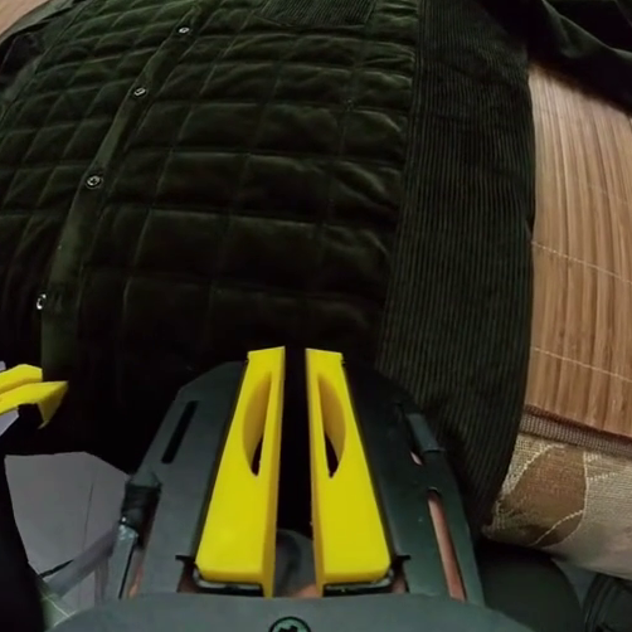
(1) how far between the spot at pixel [596, 319] and the spot at pixel [304, 100]
In centimetres, please.
Solution: 24.3 centimeters.
(2) Can you tell if the spot at pixel [304, 100] is closer to the camera than the spot at pixel [282, 340]? Reply YES or NO.
Solution: NO.
(3) does the spot at pixel [596, 319] sit further than 40 centimeters away from the lens
Reply YES or NO.
Solution: NO.
(4) Compared with the spot at pixel [569, 259], is the spot at pixel [436, 607] closer to the camera? Reply YES or NO.
Solution: YES.
(5) So how far away from us is the spot at pixel [423, 193] in this picture (centimetres)?
Solution: 20.2 centimeters.
(6) the camera and the spot at pixel [384, 66] less than 40 centimeters apart? Reply YES or NO.
Solution: YES.
